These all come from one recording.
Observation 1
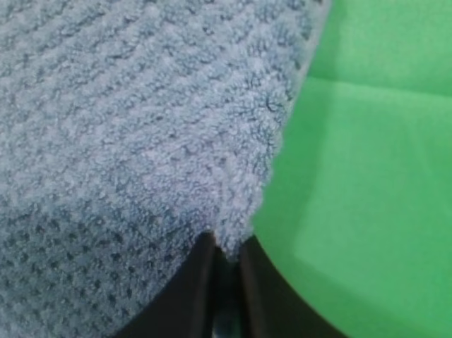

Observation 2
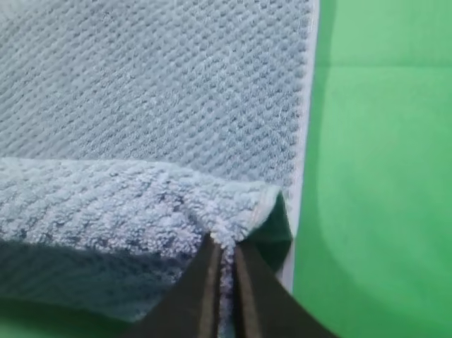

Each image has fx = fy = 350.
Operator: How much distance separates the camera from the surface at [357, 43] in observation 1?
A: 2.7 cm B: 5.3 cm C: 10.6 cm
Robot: C
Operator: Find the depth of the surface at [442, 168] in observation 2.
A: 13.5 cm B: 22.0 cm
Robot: B
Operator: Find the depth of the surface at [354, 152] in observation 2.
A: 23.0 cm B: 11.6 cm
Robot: A
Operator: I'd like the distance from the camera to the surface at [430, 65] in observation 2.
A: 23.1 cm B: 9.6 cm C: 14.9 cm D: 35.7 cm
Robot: A
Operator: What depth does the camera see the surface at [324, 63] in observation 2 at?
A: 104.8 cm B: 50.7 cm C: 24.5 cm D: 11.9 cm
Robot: C
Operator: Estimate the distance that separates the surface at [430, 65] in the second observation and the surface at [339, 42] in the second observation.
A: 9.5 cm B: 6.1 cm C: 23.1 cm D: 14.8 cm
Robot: B
